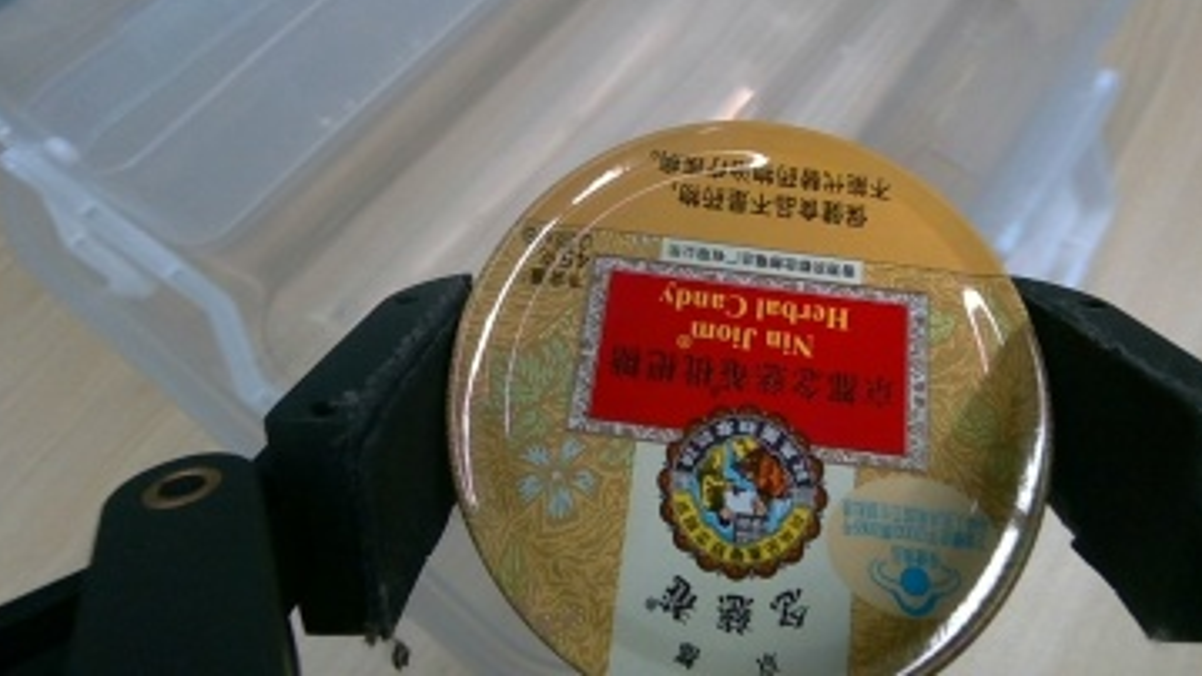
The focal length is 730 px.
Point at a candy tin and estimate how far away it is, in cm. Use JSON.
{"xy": [748, 403], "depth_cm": 7.6}
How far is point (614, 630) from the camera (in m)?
0.07
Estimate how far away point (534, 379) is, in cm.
7.7
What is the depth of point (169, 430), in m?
0.24
